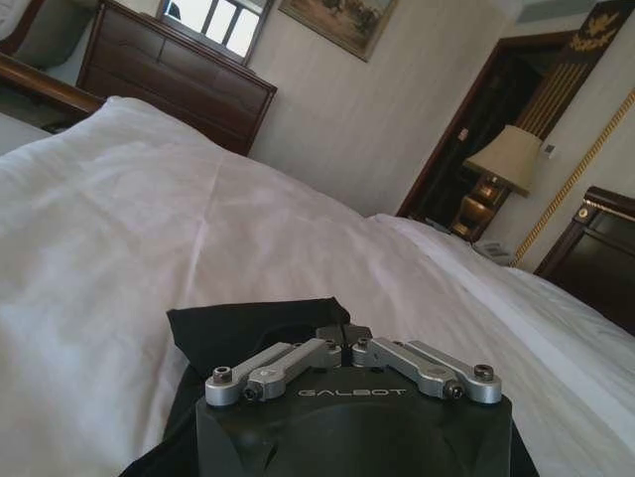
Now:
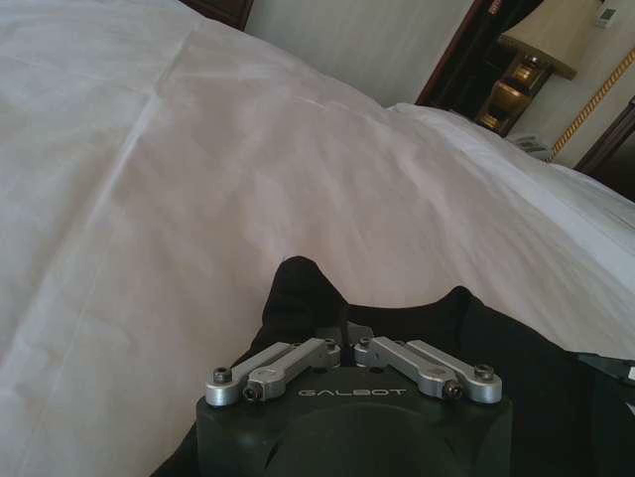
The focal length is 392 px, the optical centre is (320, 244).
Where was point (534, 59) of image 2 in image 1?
[494, 179]
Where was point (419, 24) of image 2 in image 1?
[400, 145]
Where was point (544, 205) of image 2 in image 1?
[489, 302]
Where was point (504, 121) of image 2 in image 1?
[475, 229]
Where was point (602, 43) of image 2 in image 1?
[548, 170]
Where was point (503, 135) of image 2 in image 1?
[474, 240]
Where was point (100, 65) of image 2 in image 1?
[170, 200]
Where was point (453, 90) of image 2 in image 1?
[432, 200]
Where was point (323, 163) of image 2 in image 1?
[311, 266]
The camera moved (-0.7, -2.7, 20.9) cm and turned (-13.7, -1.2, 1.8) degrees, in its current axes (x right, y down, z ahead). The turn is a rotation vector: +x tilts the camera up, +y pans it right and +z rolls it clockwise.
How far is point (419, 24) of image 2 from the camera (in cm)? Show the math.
Same point in image 1: (400, 145)
Lens distortion: small
Corrected for the turn = (400, 145) rotated by (13.7, 1.2, -1.8) degrees = (412, 33)
Shift in y = 33 - 24 = 9 px, too small to triangulate
Depth: about 300.4 cm
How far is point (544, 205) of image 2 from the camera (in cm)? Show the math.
Same point in image 1: (489, 302)
Lens distortion: small
Corrected for the turn = (489, 302) rotated by (13.7, 1.2, -1.8) degrees = (498, 202)
Shift in x = 498 - 544 = -46 px
Pixels from centre = 498 - 320 = 178 px
Depth = (focal length * move right - pixels from centre * move ahead) / shift = (392 * (-0.7) - 178 * 20.9) / (-46) = (-274.4 - 3720.2) / (-46) = -3994.6 / (-46) = 86.8 cm
